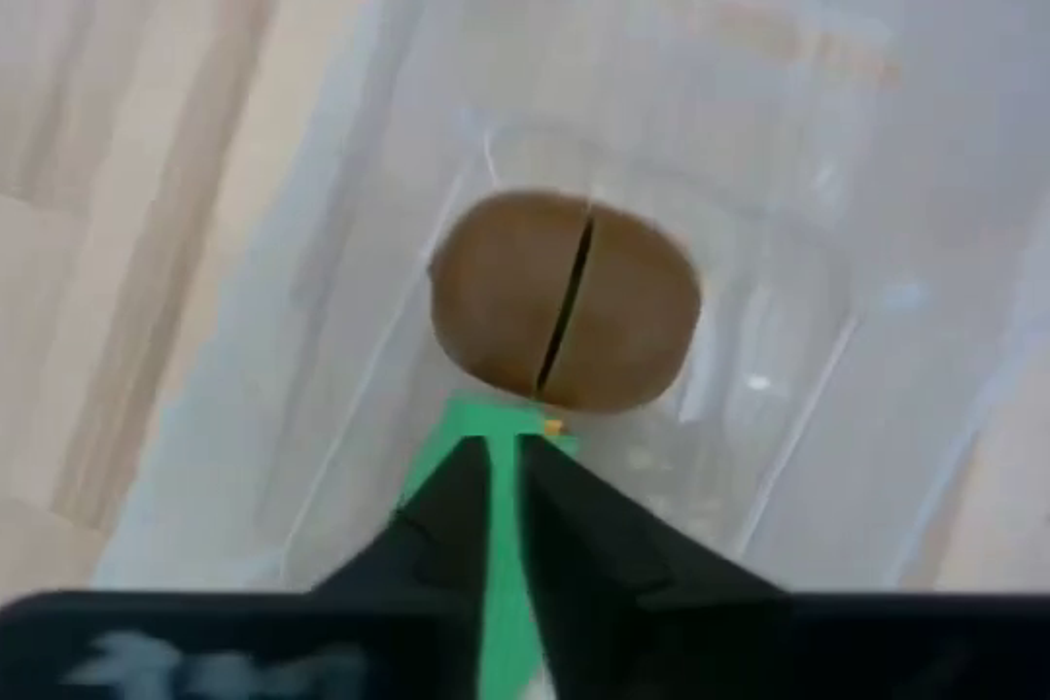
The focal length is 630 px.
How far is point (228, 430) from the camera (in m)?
0.20
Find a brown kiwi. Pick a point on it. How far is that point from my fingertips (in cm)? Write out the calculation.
Where the fingertips would meet: pixel (499, 459), depth ≈ 10.9 cm
Brown kiwi: pixel (562, 279), depth ≈ 14.1 cm
Forward = object depth - fingertip depth = 14.1 - 10.9 = 3.2 cm
Right of the fingertips ≈ 1.7 cm
Down from the fingertips ≈ -3.5 cm
Straight-line distance = √(forward² + right² + down²) = √(3.2² + 1.7² + (-3.5)²) = 5.0 cm
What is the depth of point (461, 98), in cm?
19.7
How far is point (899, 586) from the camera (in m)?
0.17
